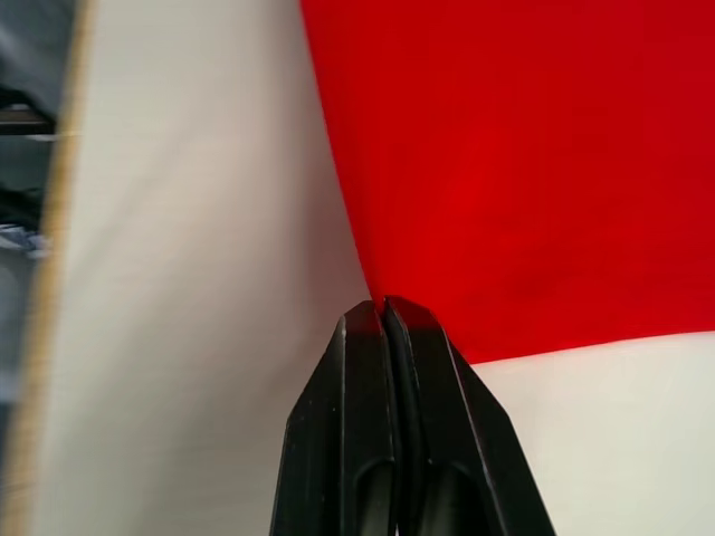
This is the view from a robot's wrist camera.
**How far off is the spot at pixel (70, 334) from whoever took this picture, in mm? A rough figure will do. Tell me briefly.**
It's about 126 millimetres away.

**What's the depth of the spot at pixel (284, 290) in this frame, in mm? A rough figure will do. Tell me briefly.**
It's roughly 133 millimetres from the lens.

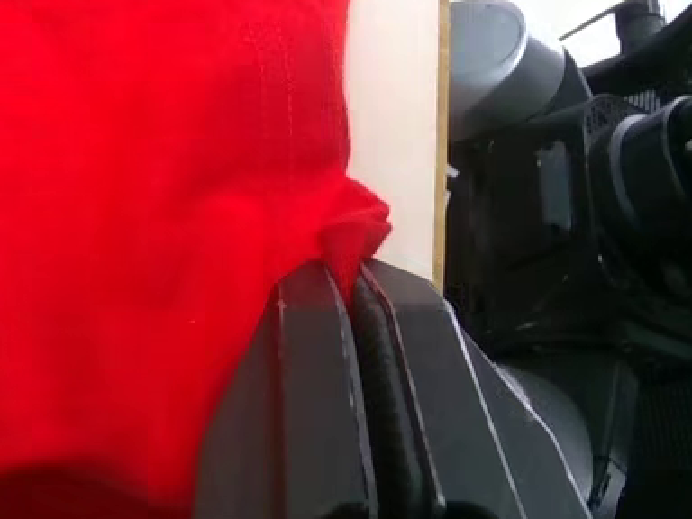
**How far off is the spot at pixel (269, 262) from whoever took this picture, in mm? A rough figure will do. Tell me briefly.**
It's about 92 millimetres away.

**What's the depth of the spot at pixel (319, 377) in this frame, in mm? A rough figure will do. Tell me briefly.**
It's roughly 67 millimetres from the lens.

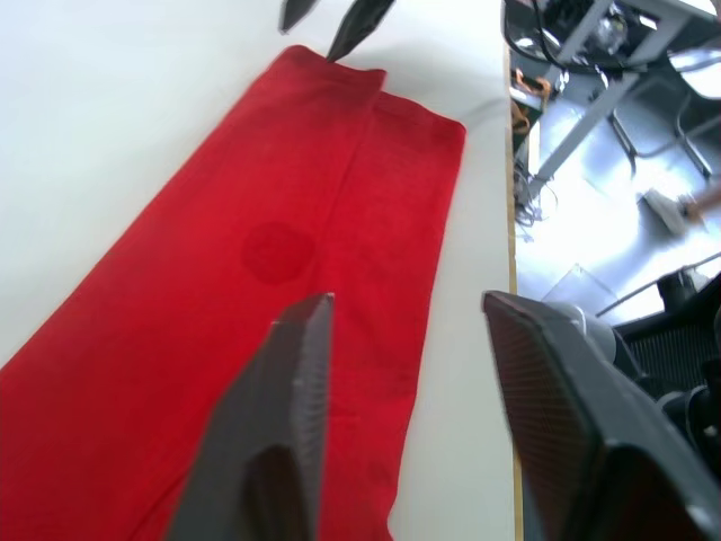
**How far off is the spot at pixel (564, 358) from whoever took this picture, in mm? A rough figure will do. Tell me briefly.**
It's about 66 millimetres away.

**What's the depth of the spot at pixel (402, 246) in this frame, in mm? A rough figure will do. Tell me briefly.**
It's roughly 244 millimetres from the lens.

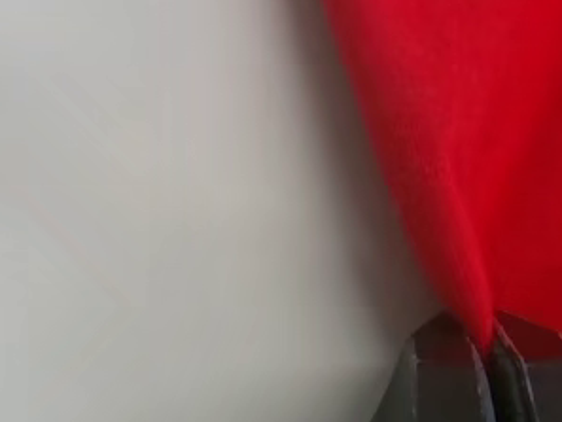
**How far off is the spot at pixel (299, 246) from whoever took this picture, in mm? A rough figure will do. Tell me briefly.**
It's about 97 millimetres away.

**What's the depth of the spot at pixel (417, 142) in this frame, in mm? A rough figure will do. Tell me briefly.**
It's roughly 91 millimetres from the lens.

